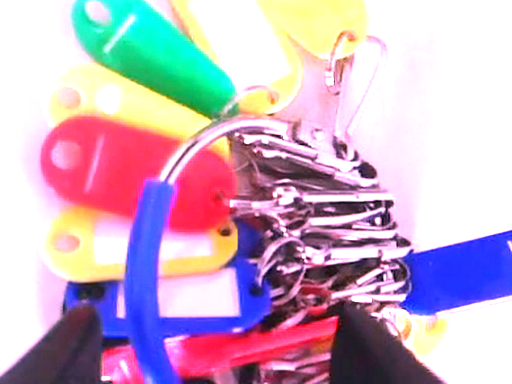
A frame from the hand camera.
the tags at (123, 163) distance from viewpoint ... 6 in
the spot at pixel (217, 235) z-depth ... 6 in
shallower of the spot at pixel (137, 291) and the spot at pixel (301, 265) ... The spot at pixel (137, 291)
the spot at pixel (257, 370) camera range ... 7 in
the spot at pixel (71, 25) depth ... 6 in
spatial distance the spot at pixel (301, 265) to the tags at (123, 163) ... 2 in
